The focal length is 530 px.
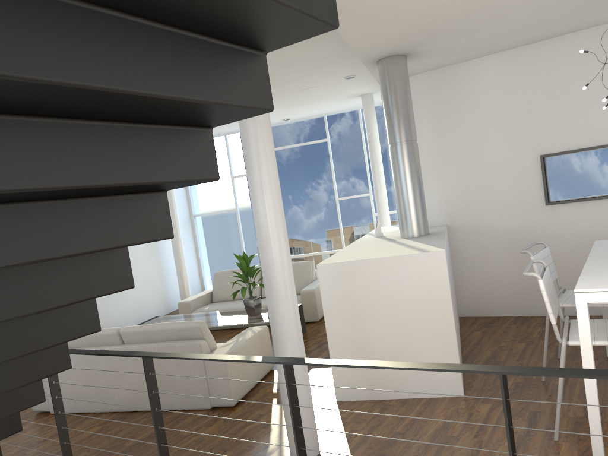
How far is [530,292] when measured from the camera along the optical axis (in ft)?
14.5

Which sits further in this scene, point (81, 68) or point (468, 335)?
point (468, 335)

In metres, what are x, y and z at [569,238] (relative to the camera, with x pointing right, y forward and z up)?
(2.12, 4.20, 0.02)

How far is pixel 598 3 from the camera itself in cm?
336

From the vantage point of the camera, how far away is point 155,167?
1.46 meters

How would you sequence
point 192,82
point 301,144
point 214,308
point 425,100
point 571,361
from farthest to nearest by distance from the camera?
point 301,144
point 214,308
point 425,100
point 571,361
point 192,82

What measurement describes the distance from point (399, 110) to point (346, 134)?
11.8ft

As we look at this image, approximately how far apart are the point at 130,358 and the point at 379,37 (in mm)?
2658

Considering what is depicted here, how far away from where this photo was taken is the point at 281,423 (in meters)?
3.00

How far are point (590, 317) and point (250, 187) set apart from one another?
3.14m

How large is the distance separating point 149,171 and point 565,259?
149 inches

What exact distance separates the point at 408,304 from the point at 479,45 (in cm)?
219

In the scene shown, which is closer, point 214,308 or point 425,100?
point 425,100

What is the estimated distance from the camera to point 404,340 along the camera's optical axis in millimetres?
3047

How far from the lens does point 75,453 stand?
2.99 m

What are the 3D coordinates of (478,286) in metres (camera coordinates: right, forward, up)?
(1.53, 4.63, -0.39)

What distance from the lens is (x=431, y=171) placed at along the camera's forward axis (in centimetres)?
471

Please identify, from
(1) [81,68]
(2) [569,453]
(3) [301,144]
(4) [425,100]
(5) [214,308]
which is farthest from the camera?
(3) [301,144]

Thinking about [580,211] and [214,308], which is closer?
[580,211]

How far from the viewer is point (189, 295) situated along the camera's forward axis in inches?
286

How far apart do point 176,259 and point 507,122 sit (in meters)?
4.63

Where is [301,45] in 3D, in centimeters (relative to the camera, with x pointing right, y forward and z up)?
(-2, 399, 149)

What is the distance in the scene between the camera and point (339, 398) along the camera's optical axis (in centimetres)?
319
